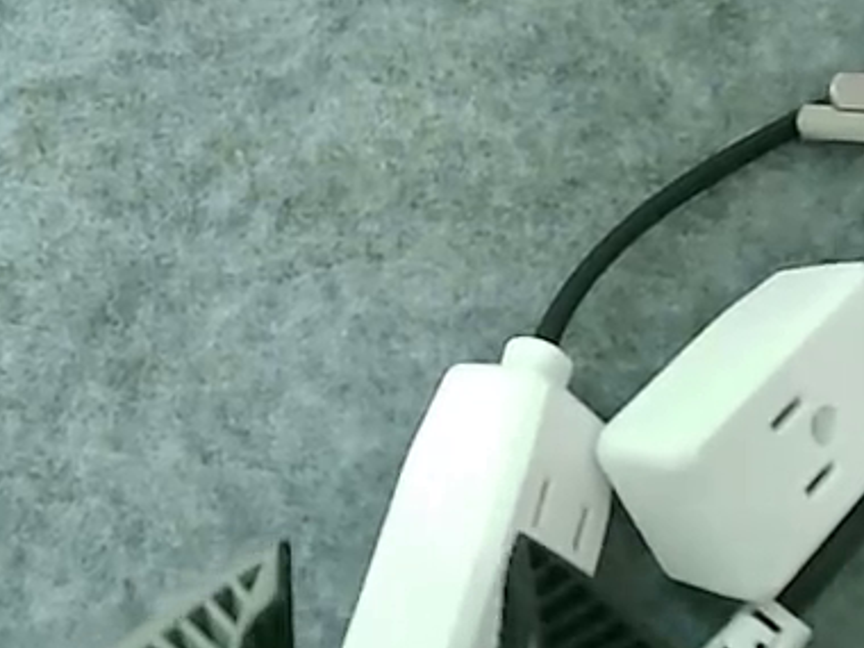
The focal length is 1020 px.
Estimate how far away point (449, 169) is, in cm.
18.7
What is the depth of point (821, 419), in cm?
15.0
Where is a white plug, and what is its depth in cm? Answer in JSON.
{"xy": [742, 455], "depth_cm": 14.4}
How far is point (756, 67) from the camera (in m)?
0.19
